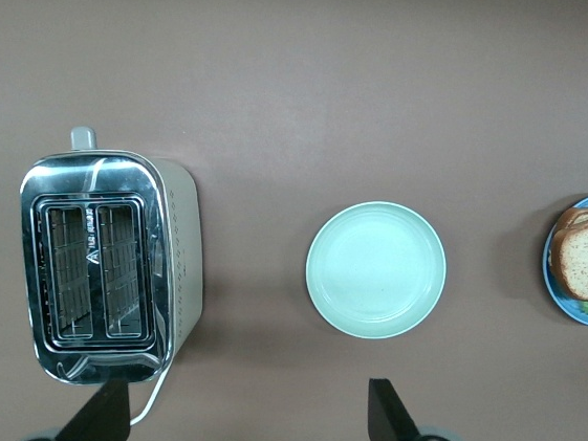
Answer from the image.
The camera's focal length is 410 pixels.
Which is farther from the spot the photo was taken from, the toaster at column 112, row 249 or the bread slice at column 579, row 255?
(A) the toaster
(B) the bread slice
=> B
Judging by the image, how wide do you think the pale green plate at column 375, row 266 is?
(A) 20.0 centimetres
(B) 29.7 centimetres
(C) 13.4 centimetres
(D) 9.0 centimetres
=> A
